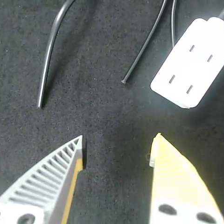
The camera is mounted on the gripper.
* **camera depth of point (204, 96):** 15.1 cm
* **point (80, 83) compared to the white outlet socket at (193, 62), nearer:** The white outlet socket at (193, 62)
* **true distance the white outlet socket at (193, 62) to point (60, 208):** 10.8 cm
